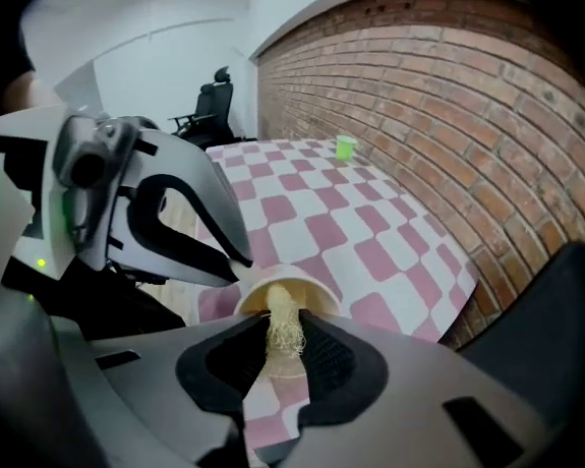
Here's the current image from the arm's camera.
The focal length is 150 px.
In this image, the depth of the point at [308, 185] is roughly 41 centimetres.
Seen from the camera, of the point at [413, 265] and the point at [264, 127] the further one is the point at [264, 127].
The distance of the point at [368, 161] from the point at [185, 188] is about 68 centimetres.
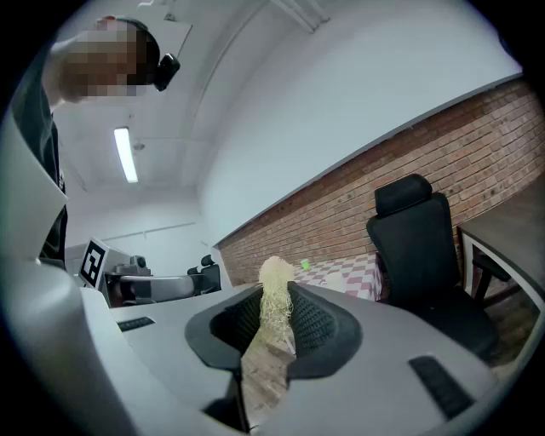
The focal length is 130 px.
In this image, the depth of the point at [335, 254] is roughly 105 centimetres.
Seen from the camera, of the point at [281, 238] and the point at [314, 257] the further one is the point at [281, 238].
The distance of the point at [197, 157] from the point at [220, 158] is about 88 centimetres.
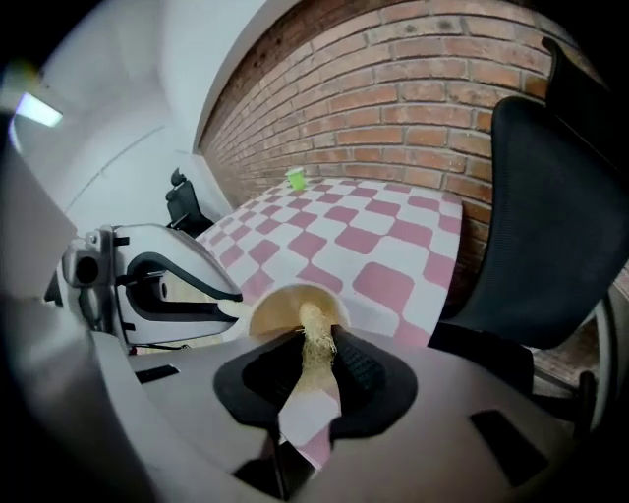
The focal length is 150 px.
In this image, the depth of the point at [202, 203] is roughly 232 centimetres.
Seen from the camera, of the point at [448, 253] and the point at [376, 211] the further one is the point at [376, 211].
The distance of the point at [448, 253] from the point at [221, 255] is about 56 centimetres.
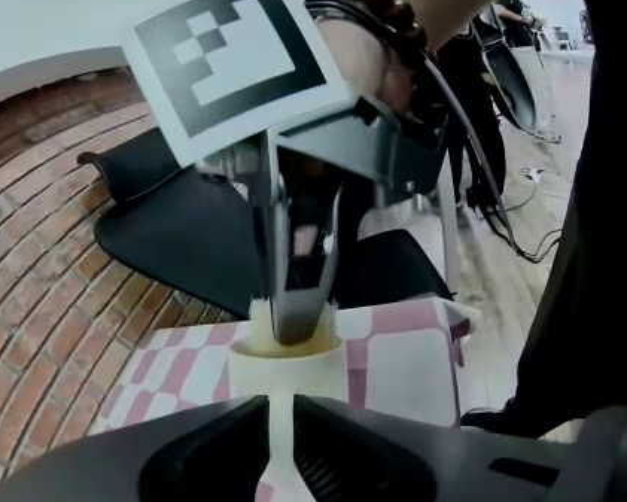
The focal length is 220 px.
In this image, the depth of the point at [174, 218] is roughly 48 centimetres.
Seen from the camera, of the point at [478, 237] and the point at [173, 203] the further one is the point at [478, 237].
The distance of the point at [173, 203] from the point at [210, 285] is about 24 centimetres.
